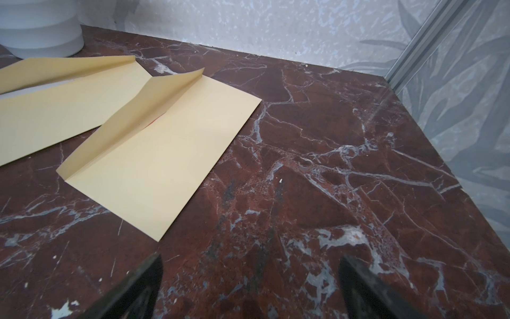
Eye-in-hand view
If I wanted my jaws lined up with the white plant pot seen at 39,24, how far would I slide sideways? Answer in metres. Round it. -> Taken left-right from the claw, the white plant pot seen at 39,24 is located 0.27 metres to the left.
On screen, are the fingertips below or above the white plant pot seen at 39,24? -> The fingertips appear below the white plant pot seen at 39,24 in the photo.
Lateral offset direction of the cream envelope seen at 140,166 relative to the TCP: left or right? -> For alignment with the cream envelope seen at 140,166, the direction of travel is left.
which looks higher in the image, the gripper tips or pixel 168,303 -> In the image, the gripper tips appear higher than pixel 168,303.
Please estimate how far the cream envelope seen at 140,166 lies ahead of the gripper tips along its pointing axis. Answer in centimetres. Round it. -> The cream envelope seen at 140,166 lies ahead of the gripper tips, along the gripper axis, by 10 centimetres.
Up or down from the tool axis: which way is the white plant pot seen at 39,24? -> In the gripper's frame, the vertical direction toward the white plant pot seen at 39,24 is up.
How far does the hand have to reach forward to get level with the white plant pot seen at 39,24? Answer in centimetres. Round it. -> Depth-wise, along the approach, the white plant pot seen at 39,24 lies in front of the fingers by 22 centimetres.
